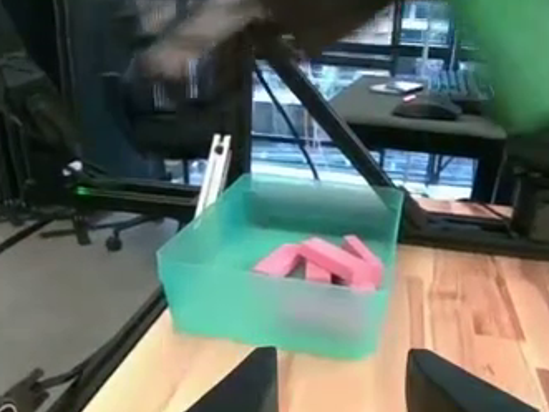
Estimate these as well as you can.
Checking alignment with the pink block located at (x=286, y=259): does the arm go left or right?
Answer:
Left.
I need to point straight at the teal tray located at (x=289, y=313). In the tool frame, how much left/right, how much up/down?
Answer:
2.4 cm to the left / 11.5 cm down.
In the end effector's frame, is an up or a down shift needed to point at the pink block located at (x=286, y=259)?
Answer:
Down.
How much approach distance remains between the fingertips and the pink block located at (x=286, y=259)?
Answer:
41.8 cm.
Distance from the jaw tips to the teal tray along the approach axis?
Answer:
28.2 cm.
